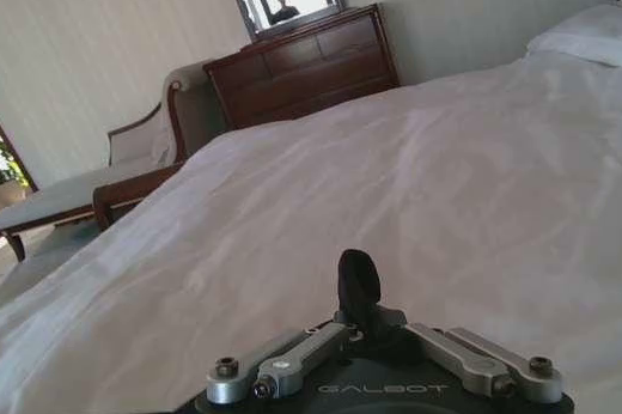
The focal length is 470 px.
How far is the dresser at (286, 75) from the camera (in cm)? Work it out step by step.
Physical size ≈ 111.6 cm
Edge pixels: (219, 96), (386, 44)
Size in the image = sqrt((386 - 219)^2 + (96 - 44)^2) = 175 px
Distance = focal length * physical size / size in the image = 470 * 111.6 / 175 = 299.7 cm
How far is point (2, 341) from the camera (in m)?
0.609
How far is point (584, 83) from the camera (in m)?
0.806
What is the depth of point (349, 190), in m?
0.697
